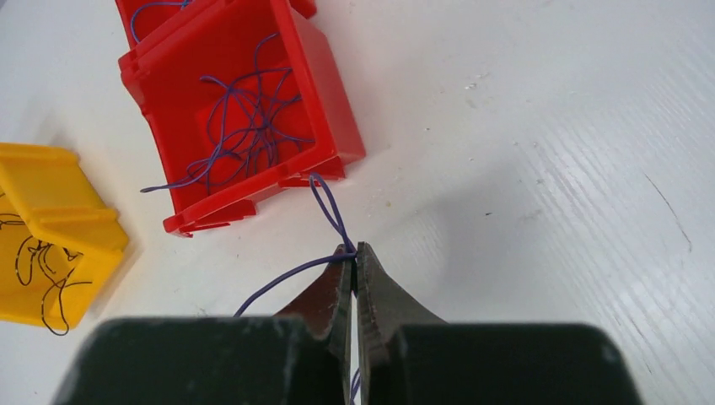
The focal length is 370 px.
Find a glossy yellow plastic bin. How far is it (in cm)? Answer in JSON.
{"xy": [63, 236], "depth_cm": 32.1}
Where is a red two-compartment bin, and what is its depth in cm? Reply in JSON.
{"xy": [197, 45], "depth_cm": 24.5}
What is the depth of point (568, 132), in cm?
22.5
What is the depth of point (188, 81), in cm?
28.0
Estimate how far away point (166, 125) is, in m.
0.305
